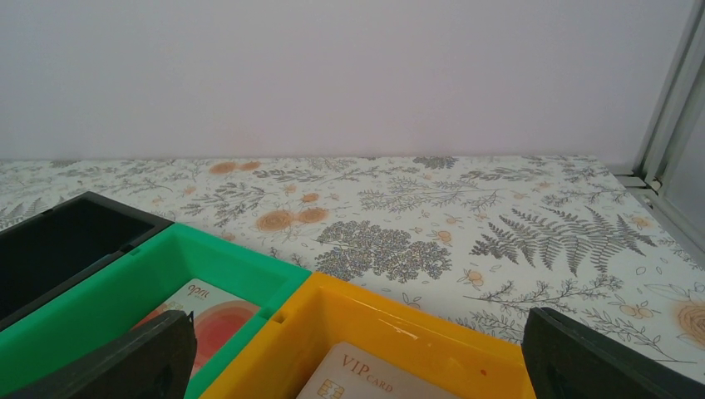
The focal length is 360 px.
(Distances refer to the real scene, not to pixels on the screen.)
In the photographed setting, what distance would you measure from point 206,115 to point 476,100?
0.375 metres

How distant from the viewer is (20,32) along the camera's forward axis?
495 mm

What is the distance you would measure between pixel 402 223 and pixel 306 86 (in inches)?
9.21

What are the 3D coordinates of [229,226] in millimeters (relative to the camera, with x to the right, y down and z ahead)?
(-134, 26, 386)

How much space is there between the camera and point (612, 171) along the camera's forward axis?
450 millimetres

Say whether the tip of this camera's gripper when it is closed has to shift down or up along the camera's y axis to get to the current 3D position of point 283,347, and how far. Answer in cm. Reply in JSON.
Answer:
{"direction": "down", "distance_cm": 3.3}

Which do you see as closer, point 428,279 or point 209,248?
point 209,248

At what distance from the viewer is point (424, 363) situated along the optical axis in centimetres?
16.8

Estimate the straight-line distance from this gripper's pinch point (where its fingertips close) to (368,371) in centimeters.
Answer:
9.8

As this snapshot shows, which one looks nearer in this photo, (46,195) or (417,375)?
(417,375)

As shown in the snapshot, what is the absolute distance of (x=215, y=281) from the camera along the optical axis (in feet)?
0.793

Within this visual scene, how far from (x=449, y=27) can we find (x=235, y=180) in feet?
1.071

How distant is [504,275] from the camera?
0.945 ft

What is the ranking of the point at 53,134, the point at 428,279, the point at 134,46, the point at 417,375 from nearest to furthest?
the point at 417,375 → the point at 428,279 → the point at 134,46 → the point at 53,134

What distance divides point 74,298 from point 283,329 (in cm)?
12.6

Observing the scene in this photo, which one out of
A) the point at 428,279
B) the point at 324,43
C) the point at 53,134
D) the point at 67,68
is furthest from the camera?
the point at 53,134

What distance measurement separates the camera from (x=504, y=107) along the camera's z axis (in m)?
0.444

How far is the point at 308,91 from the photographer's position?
0.473 metres

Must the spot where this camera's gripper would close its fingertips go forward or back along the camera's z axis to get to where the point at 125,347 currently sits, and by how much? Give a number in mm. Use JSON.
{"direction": "back", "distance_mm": 23}

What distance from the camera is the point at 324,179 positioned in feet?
1.508

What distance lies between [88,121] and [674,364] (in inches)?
29.04

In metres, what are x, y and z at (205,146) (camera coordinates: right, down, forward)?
(-0.227, -0.086, 0.546)

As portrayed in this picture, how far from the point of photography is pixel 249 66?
0.468 meters

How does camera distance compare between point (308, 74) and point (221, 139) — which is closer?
point (308, 74)

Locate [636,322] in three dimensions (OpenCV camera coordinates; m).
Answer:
(0.192, 0.082, 0.239)

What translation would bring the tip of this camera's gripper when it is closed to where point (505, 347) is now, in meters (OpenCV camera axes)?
(0.061, 0.026, 0.052)

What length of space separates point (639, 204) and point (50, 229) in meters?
0.533
